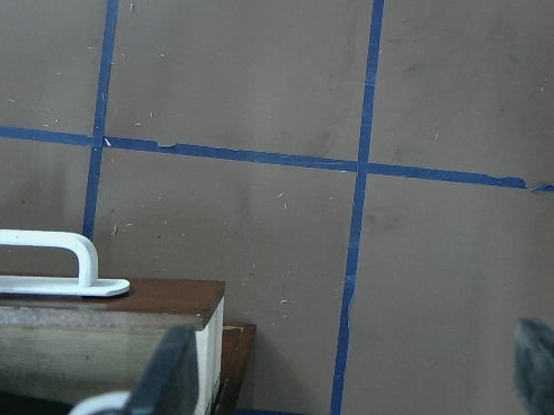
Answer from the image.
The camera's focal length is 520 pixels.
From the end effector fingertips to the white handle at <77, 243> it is 26.0 cm.
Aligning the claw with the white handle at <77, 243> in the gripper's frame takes 17.4 cm to the left and 2.8 cm down.
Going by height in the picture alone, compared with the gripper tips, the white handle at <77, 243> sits higher.
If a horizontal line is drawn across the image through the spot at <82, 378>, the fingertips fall above it.
